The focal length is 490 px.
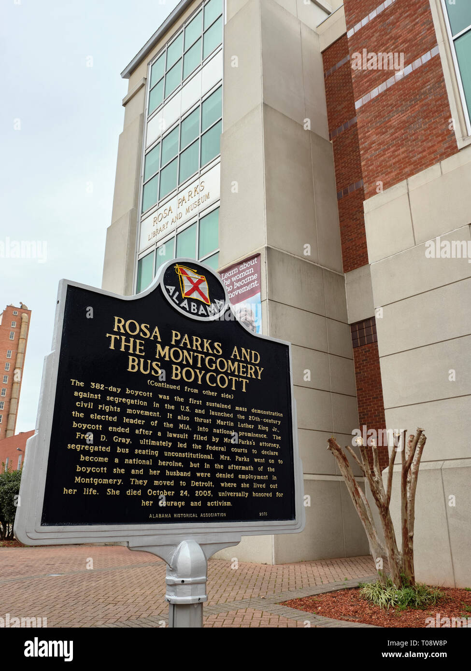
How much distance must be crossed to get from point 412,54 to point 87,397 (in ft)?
38.1

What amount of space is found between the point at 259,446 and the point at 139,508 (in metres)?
1.37

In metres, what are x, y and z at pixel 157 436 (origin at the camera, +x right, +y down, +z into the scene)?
(-0.61, 0.79, 3.83)

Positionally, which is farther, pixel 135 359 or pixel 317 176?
pixel 317 176

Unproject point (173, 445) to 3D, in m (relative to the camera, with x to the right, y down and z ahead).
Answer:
(-0.50, 0.88, 3.90)

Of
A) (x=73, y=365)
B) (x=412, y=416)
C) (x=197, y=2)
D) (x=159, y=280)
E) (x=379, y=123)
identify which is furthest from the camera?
(x=197, y=2)

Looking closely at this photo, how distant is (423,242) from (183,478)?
8.13 meters

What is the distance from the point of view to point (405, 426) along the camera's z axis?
31.4ft

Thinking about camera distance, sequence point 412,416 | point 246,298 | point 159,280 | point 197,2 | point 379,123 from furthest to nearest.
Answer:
point 197,2 → point 246,298 → point 379,123 → point 412,416 → point 159,280

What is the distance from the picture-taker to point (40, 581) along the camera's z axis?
934 centimetres

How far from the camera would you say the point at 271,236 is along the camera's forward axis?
14.1 m

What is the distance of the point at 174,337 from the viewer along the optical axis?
13.9ft

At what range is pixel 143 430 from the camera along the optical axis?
12.4ft

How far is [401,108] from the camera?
11211 mm

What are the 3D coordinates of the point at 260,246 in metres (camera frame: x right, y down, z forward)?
(0.72, -2.54, 13.96)

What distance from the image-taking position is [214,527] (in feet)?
12.8

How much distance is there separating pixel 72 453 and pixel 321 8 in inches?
876

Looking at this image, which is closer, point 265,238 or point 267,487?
point 267,487

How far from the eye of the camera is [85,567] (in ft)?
36.9

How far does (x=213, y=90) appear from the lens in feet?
60.8

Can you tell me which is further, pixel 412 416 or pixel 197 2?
pixel 197 2

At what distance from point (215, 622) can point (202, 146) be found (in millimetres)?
16630
